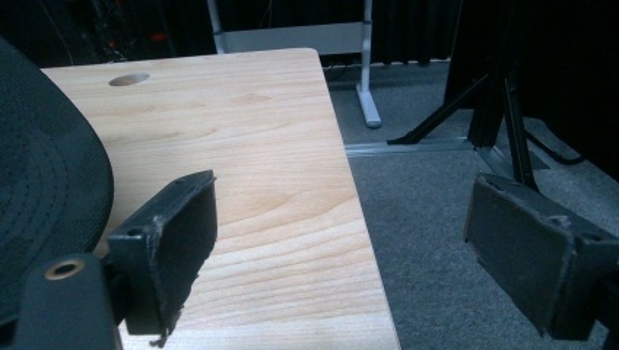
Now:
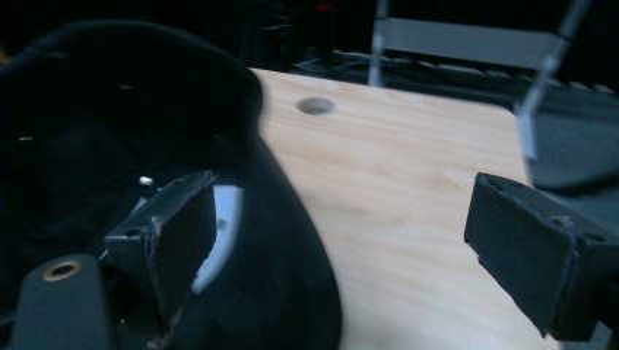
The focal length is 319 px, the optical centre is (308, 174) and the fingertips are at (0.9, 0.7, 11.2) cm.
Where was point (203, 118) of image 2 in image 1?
out of view
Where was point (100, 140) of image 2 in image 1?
out of view
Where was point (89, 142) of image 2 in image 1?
out of view
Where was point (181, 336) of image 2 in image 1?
out of view
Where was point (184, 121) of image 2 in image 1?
out of view
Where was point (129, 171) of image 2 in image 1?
out of view
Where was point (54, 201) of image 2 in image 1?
out of view
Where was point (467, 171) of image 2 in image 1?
[277, 86]
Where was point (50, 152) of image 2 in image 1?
out of view
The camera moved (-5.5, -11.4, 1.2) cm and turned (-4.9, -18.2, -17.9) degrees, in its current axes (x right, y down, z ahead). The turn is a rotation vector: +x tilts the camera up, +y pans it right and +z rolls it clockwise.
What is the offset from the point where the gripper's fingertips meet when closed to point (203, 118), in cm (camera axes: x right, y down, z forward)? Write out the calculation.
Match in image 1: out of view, so can't triangulate
Depth ≈ 22.4 cm
Right of the camera = (x − centre x) × depth ÷ focal length = (203 − 308) × 22.4 ÷ 319 = -7.4 cm
Down from the camera = (y − centre y) × depth ÷ focal length = (118 − 174) × 22.4 ÷ 319 = -3.9 cm
Offset = (right, down, depth) − fingertips = (-7.4, -3.9, 22.4) − (0.9, 0.7, 11.2) = (-8.3, -4.6, 11.2) cm
Between the fingers? no
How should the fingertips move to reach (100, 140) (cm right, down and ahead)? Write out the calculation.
Match in image 1: out of view, so can't triangulate
Depth ≈ 23.1 cm
Right of the camera ≈ -15.3 cm
Down from the camera ≈ -2.5 cm
Offset = (right, down, depth) − fingertips = (-15.3, -2.5, 23.1) − (0.9, 0.7, 11.2) = (-16.2, -3.2, 11.9) cm
Between the fingers? no
